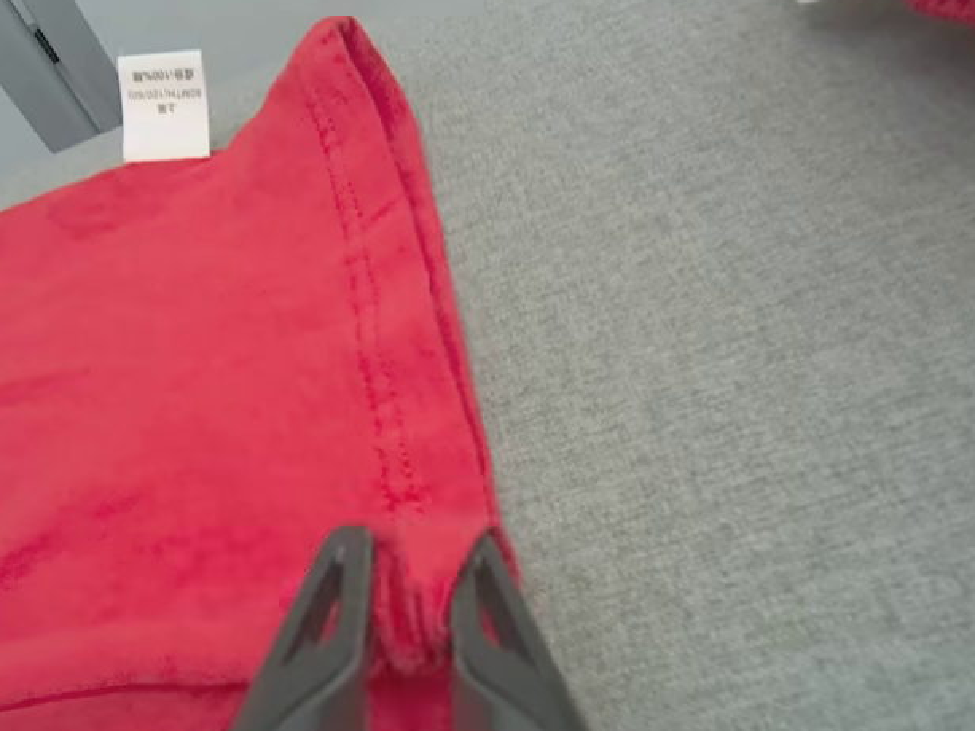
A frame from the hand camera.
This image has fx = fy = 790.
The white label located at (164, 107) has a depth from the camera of 0.235 meters.
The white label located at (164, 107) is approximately 0.025 meters in width.
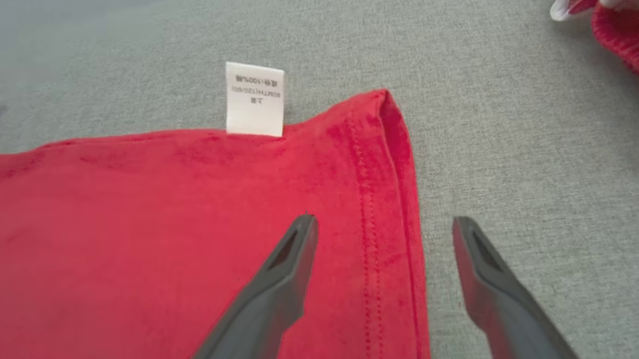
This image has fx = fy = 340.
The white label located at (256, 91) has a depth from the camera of 0.158 meters.
